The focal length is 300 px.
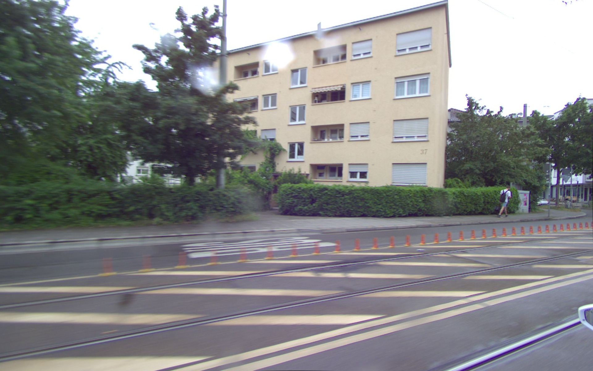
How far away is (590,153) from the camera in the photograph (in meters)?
28.7

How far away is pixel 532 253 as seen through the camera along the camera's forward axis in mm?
7287

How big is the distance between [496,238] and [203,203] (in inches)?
404

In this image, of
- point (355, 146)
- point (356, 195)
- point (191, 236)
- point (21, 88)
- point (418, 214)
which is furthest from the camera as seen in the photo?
point (355, 146)

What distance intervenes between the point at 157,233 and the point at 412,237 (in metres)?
7.66

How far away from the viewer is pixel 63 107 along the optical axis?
36.4 feet

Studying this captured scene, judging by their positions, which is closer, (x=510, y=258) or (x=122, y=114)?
(x=510, y=258)

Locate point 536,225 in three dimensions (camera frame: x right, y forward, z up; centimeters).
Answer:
(1057, 1351, -160)

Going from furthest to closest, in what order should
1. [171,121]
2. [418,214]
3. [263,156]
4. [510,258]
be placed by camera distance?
[263,156] → [418,214] → [171,121] → [510,258]

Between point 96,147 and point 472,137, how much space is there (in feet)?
87.0

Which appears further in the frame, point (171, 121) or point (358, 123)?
point (358, 123)

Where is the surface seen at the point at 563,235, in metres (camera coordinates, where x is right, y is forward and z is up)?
(8.90, 10.21, -1.55)

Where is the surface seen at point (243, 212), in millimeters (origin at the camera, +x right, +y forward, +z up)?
(-2397, 13225, -1019)

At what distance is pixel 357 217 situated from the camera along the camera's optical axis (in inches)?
578

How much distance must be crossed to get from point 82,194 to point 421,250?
10807 mm

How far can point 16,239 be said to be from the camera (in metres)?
7.67

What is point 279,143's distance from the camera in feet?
79.2

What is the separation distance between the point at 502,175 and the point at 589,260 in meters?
19.9

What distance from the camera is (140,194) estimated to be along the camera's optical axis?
11.0m

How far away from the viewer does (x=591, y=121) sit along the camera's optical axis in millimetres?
28021

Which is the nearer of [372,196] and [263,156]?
[372,196]

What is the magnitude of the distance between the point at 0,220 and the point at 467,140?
27769mm

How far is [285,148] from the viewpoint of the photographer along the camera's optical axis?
2389 cm
